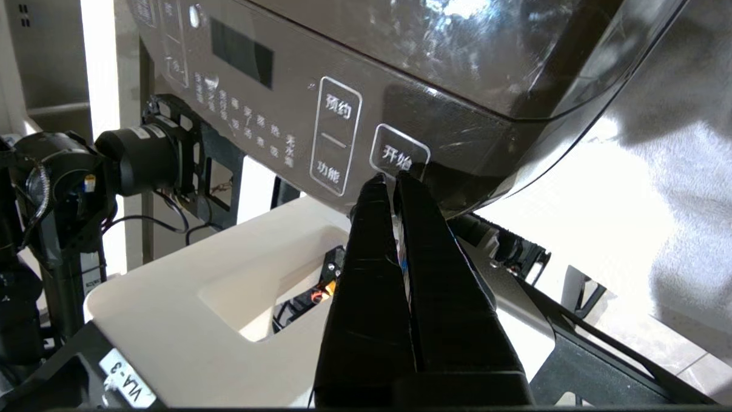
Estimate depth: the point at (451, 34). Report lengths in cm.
11.4
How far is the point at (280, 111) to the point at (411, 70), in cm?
7.4
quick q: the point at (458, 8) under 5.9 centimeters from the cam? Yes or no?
no
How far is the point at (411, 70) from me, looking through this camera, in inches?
5.0
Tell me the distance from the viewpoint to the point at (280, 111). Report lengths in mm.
178
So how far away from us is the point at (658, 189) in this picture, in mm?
235
